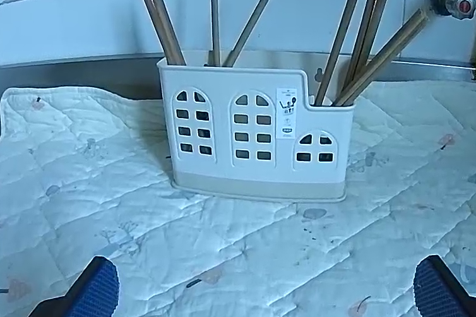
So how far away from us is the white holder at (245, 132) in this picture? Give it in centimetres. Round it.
38 cm
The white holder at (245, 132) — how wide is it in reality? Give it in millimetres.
186 mm
